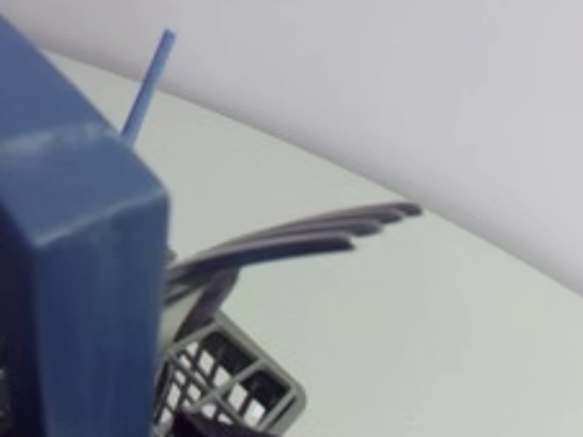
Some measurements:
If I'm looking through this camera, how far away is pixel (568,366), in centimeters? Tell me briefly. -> It's roughly 39.4 cm from the lens.
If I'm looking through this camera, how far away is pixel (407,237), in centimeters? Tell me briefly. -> It's roughly 45.1 cm from the lens.
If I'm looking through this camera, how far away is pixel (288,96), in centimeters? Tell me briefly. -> It's roughly 51.3 cm from the lens.
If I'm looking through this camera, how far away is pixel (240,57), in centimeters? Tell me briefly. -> It's roughly 51.0 cm from the lens.
